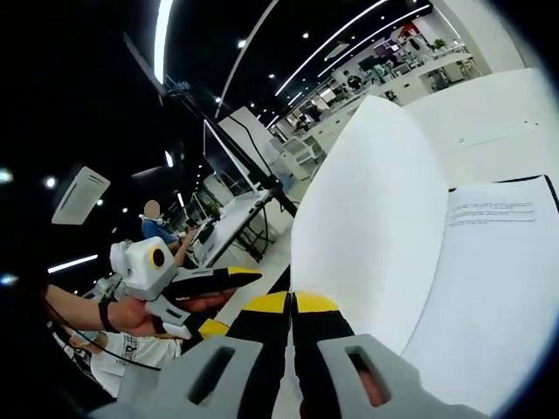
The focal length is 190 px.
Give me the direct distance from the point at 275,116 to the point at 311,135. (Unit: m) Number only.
2.796
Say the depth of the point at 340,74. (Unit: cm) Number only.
426.3
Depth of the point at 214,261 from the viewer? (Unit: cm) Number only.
40.6
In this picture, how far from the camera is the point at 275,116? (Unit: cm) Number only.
499.1
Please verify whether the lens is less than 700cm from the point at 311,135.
Yes
